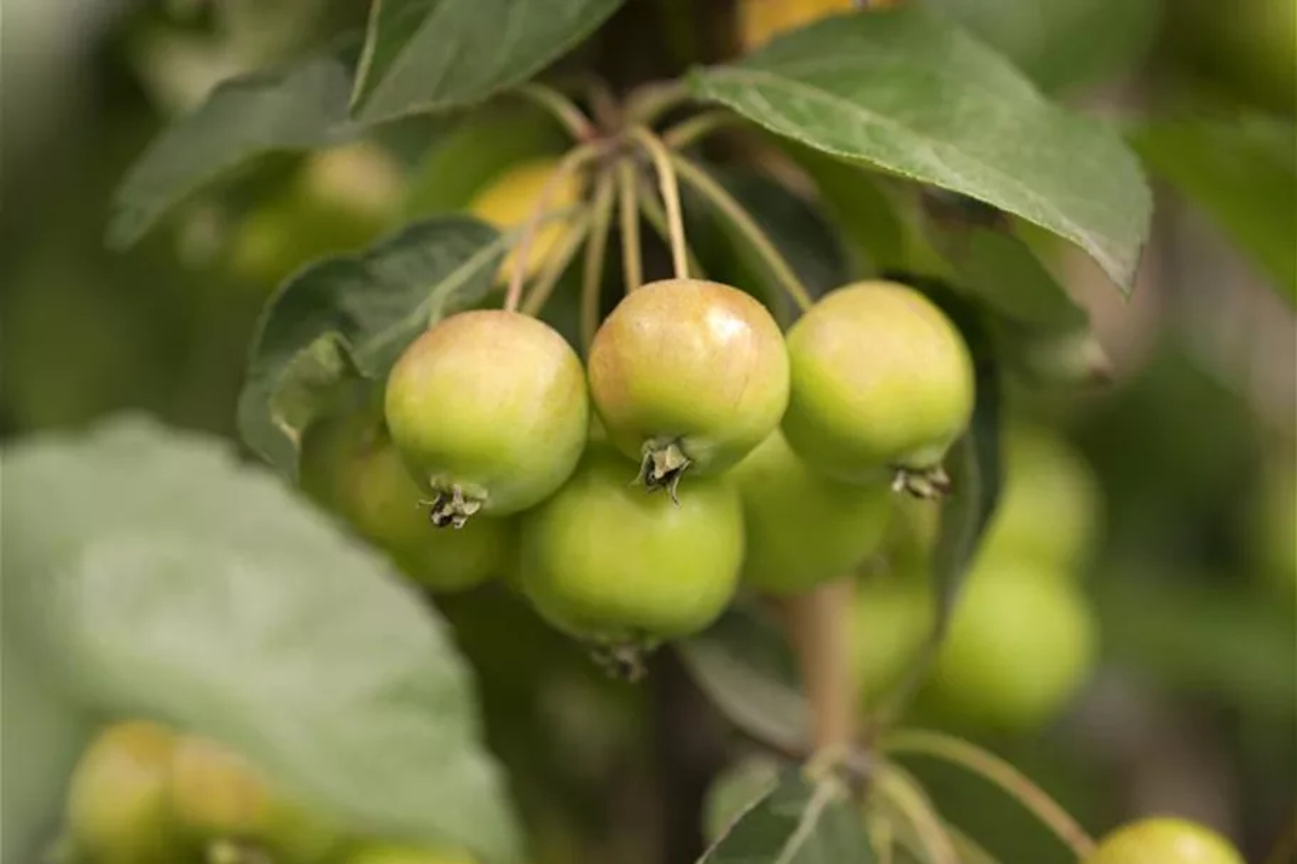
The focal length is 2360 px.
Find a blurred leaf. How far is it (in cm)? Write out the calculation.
Location: (965, 494)
Endpoints: (889, 720), (978, 319)
Size in pixels = √((978 − 889)² + (720 − 319)²) = 411 px
Real size ≈ 5.5 cm
Distance from the camera = focal length × real size / size in pixels = 2360 × 5.5 / 411 = 31.6 cm
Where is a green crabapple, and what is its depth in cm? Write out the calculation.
Location: (631, 555)
Endpoints: (520, 558), (742, 552)
Size in pixels = √((742 − 520)² + (558 − 552)²) = 222 px
Real size ≈ 2.7 cm
Distance from the camera = focal length × real size / size in pixels = 2360 × 2.7 / 222 = 28.7 cm
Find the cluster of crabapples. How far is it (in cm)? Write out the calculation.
Location: (658, 450)
Endpoints: (333, 496), (971, 404)
Size in pixels = √((971 − 333)² + (496 − 404)²) = 645 px
Real size ≈ 7.7 cm
Distance from the camera = focal length × real size / size in pixels = 2360 × 7.7 / 645 = 28.2 cm
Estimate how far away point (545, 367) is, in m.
0.272
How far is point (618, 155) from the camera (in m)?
0.310
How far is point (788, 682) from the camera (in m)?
0.354
